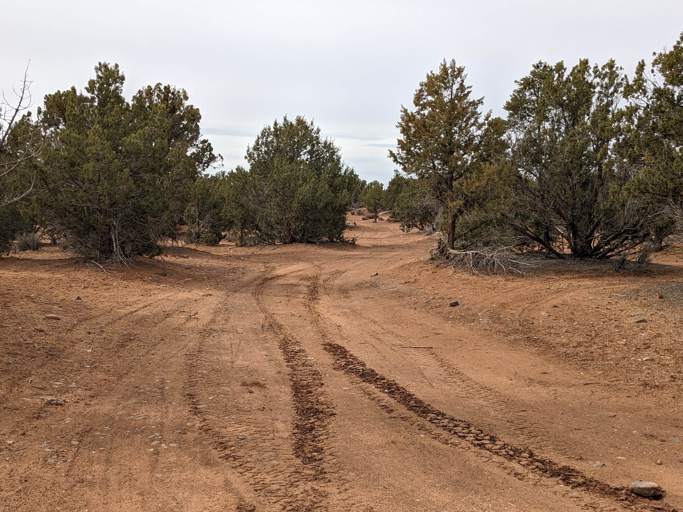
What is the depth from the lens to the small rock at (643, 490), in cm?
369.1
